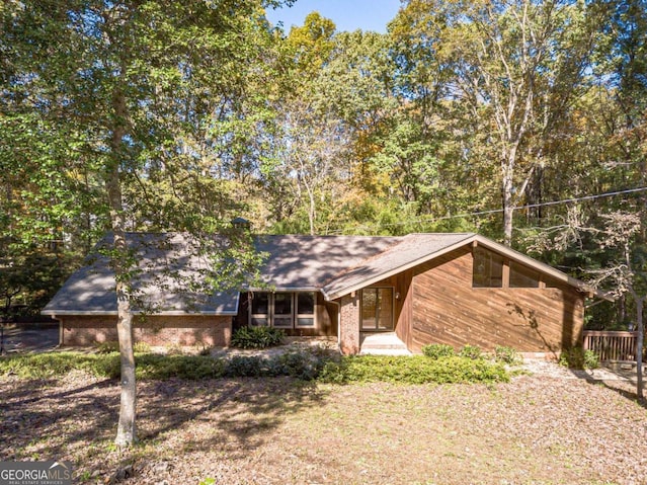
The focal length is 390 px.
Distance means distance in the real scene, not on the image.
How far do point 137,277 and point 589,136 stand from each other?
2611 cm

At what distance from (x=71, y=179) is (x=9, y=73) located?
254 centimetres

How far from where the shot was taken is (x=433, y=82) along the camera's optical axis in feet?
88.3

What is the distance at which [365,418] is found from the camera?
10209mm

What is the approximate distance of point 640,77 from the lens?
18963 mm

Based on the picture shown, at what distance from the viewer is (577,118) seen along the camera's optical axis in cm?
2562

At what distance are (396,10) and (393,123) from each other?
721 cm

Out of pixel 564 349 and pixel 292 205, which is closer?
pixel 564 349

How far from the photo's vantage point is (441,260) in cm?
1595

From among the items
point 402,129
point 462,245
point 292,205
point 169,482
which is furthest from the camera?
point 292,205

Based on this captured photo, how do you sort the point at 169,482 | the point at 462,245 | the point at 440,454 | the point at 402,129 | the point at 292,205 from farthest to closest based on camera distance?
the point at 292,205 → the point at 402,129 → the point at 462,245 → the point at 440,454 → the point at 169,482

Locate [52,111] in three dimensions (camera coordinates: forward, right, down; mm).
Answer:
(7007, -4818, -2319)

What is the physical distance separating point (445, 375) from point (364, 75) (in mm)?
20977

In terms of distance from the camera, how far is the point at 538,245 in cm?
1596

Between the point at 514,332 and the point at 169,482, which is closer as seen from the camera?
the point at 169,482

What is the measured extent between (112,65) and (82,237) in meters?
3.31

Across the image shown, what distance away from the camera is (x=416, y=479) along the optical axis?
24.3 ft

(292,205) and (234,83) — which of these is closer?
(234,83)

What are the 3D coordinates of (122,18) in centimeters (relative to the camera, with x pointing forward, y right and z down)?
(801, -409, -455)

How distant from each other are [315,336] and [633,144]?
57.9 ft

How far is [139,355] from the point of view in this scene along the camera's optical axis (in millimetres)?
14541

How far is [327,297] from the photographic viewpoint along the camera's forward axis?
602 inches

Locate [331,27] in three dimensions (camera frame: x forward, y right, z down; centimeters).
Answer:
(3025, 63, -1647)
